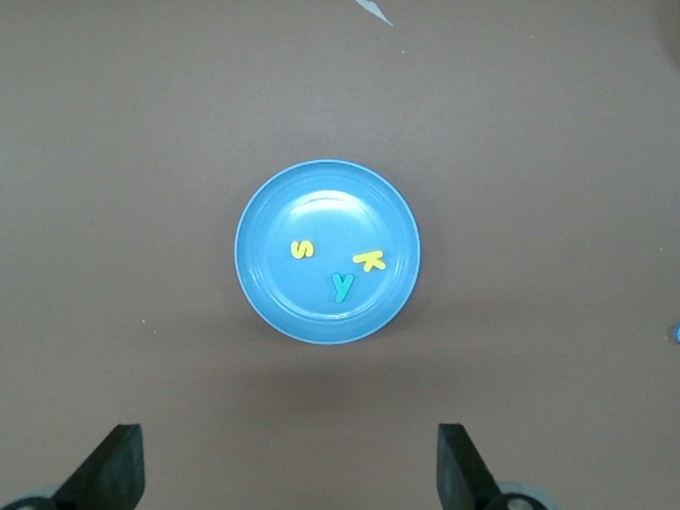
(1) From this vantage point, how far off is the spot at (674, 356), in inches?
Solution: about 22.2 in
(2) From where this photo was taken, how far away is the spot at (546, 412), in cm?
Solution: about 57.0 cm
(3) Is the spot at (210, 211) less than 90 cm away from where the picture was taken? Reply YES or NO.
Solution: YES
